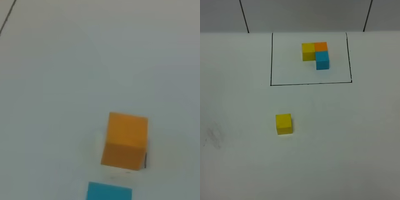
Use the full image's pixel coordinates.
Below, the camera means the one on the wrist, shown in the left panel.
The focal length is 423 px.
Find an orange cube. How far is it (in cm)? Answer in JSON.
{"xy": [126, 139], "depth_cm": 41.1}
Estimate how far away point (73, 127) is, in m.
0.460
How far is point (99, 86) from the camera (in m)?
0.503
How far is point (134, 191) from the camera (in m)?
0.421
